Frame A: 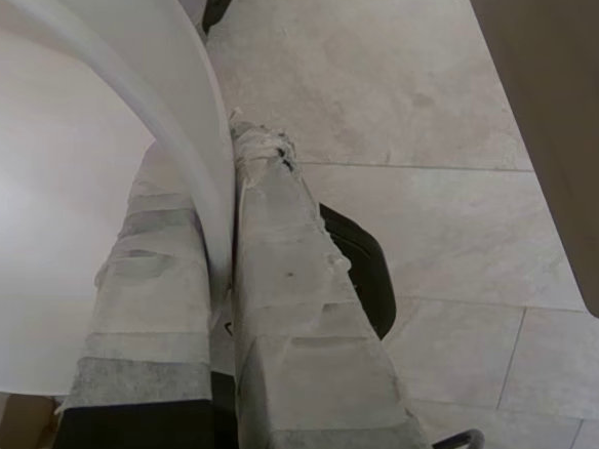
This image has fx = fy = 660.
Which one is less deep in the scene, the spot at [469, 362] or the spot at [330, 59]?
The spot at [330, 59].
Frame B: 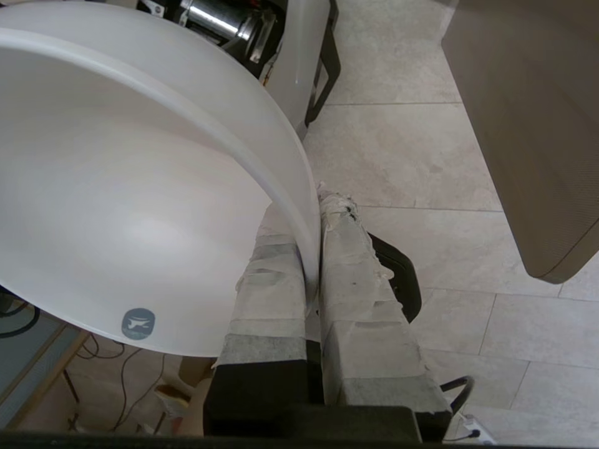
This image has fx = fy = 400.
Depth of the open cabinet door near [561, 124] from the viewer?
0.4 m.
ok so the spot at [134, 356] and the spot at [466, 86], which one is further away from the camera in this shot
The spot at [134, 356].
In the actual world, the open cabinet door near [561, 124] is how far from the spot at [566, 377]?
1.7 m.
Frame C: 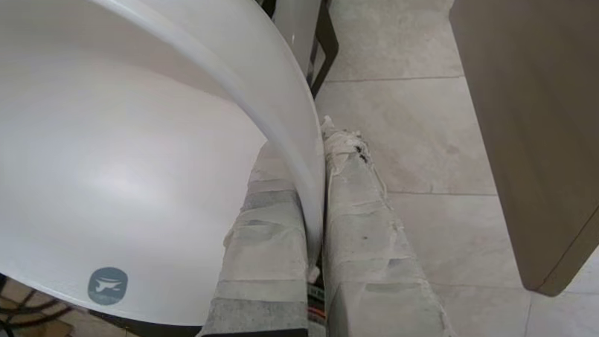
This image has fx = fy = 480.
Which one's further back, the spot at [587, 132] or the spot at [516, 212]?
The spot at [516, 212].
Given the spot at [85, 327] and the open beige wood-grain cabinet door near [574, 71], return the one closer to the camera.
The open beige wood-grain cabinet door near [574, 71].
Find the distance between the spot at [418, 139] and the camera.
1.3 m.
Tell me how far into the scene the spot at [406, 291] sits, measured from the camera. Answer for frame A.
1.5 m.
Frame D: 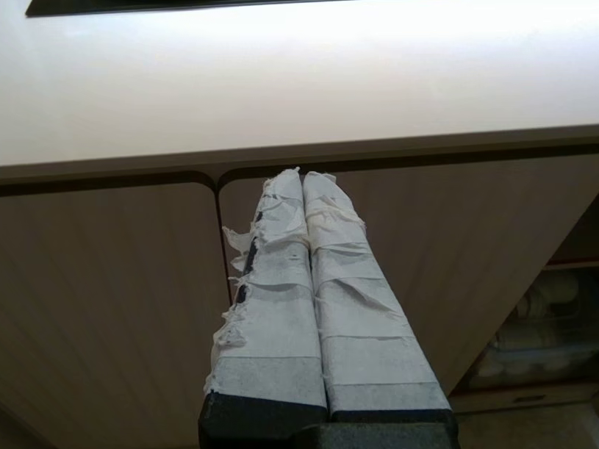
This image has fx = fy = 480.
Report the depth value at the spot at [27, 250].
0.5 m.
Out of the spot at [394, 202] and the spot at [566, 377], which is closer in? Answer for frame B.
The spot at [394, 202].
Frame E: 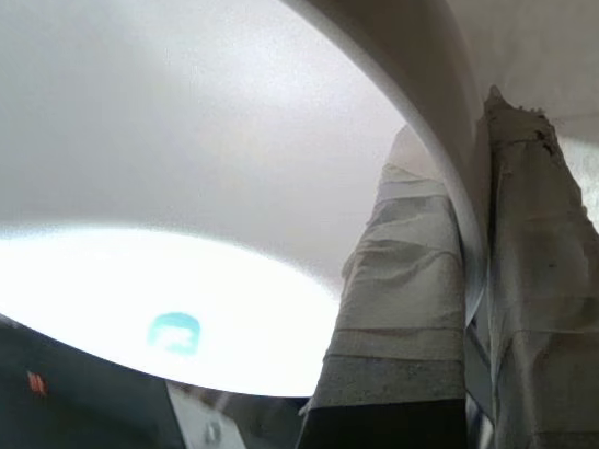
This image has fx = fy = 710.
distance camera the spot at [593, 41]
0.6 m.
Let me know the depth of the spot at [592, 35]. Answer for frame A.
0.4 m.
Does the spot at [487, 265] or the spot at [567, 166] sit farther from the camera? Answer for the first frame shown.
The spot at [487, 265].
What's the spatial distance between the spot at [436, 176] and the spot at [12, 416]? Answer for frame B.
2.0 m.
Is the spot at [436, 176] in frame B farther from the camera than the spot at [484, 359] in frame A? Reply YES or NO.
NO.
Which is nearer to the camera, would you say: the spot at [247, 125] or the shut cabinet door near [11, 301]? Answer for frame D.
The spot at [247, 125].
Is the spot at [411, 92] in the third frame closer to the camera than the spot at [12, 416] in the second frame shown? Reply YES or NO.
YES.
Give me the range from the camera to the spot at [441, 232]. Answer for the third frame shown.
1.5 m.
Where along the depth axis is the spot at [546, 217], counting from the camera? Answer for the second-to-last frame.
0.6 m.
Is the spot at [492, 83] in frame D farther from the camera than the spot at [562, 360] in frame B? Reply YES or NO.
NO.
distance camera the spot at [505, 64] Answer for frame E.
0.7 m.
